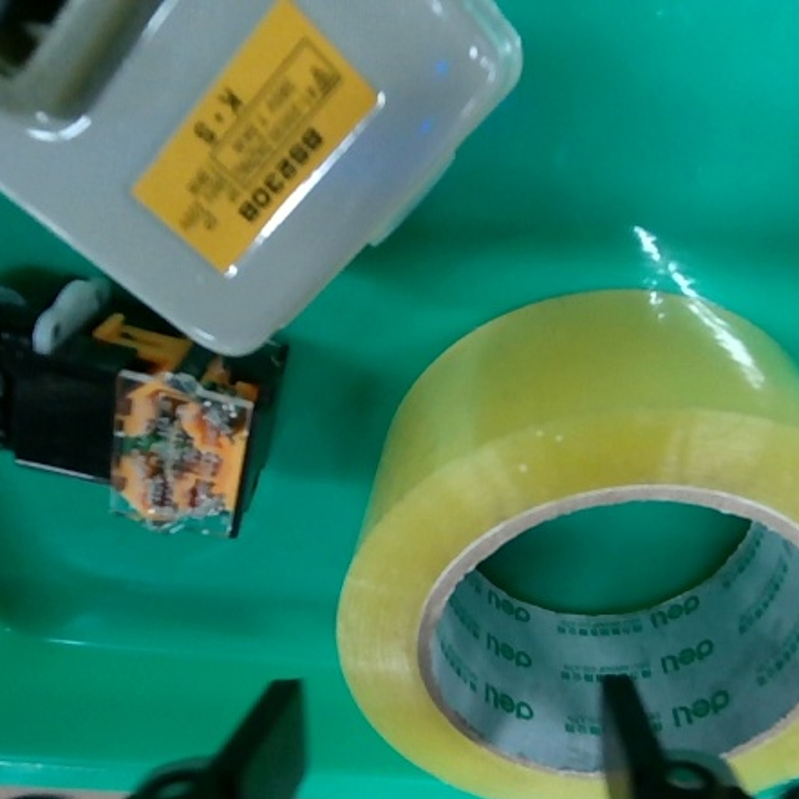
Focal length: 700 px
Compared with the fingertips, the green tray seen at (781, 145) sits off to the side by 6.2 cm right.
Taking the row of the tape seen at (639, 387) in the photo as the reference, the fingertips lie below it.
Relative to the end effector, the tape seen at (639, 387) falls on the right.
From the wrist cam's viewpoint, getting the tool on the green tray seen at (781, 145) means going up.
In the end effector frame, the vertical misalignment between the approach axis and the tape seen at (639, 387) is 7.5 cm up.
